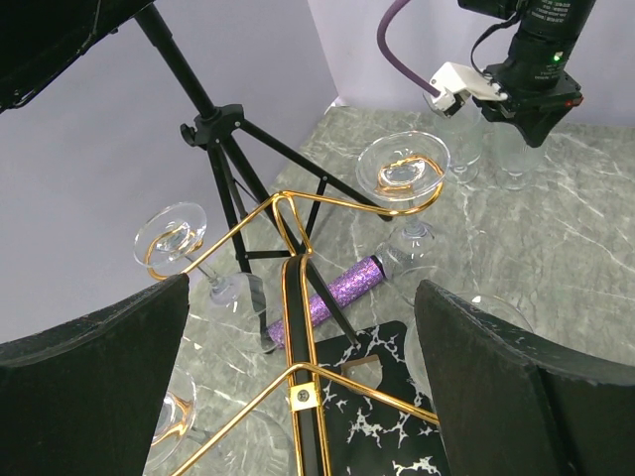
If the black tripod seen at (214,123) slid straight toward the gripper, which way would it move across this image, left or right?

right

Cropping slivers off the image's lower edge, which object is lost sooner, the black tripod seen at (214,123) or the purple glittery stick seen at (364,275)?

the purple glittery stick

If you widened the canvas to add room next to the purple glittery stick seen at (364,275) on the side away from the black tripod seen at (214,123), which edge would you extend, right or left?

right

